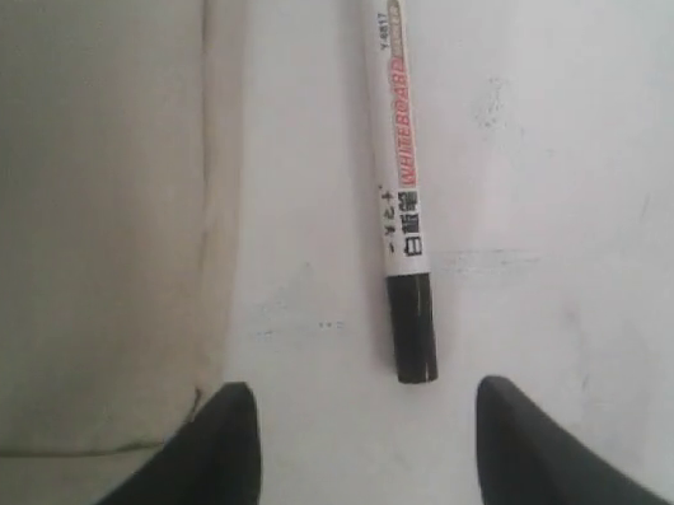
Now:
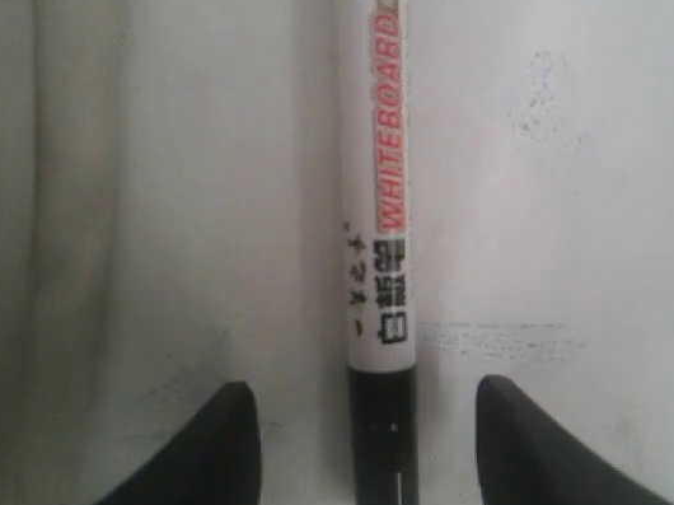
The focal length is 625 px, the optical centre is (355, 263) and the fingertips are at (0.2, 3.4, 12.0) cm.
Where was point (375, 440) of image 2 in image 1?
[406, 317]
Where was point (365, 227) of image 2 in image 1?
[392, 185]
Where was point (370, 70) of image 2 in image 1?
[390, 92]
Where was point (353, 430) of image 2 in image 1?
[392, 316]
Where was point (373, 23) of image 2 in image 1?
[390, 65]
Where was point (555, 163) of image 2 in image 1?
[508, 146]
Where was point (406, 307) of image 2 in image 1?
[420, 233]
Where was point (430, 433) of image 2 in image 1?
[441, 322]
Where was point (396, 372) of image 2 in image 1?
[417, 274]
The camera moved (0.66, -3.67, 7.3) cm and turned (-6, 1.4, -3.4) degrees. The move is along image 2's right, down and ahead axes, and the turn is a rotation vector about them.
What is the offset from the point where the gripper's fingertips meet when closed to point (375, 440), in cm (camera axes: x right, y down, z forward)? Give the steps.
Same point in image 1: (406, 317)
Lens distortion: small
Corrected for the turn = (406, 317) rotated by (6, -1.4, 3.4) degrees = (389, 254)
Shift in y = 254 - 440 = -186 px
Pixels from centre = 254 - 263 = -9 px
Depth = (focal length * move down - pixels from centre * move ahead) / shift = (625 * (-3.67) - (-9) * 7.3) / (-186) = (-2293.75 - (-65.7)) / (-186) = -2228.05 / (-186) = 12.0 cm
Right of the camera = (x - centre x) * depth / focal length = (375 - 355) * 12.0 / 625 = 0.4 cm
Down from the camera = (y - centre y) * depth / focal length = (440 - 263) * 12.0 / 625 = 3.4 cm
Offset = (right, down, depth) - fingertips = (0.4, 3.4, 12.0) - (0.2, 3.4, 12.0) = (0.2, 0.0, 0.0) cm
Between the fingers? yes
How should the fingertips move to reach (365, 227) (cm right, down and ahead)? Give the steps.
Same point in image 1: (392, 185)
Lens distortion: small
Corrected for the turn = (392, 185) rotated by (6, -1.4, 3.4) degrees = (384, 120)
Shift in y = 120 - 227 = -107 px
Pixels from centre = 120 - 263 = -143 px
Depth = (focal length * move down - pixels from centre * move ahead) / shift = (625 * (-3.67) - (-143) * 7.3) / (-107) = (-2293.75 - (-1043.9)) / (-107) = -1249.85 / (-107) = 11.7 cm
Right of the camera = (x - centre x) * depth / focal length = (365 - 355) * 11.7 / 625 = 0.2 cm
Down from the camera = (y - centre y) * depth / focal length = (227 - 263) * 11.7 / 625 = -0.7 cm
Offset = (right, down, depth) - fingertips = (0.2, -0.7, 11.7) - (0.2, 3.4, 12.0) = (0.0, -4.1, -0.3) cm
Between the fingers? no
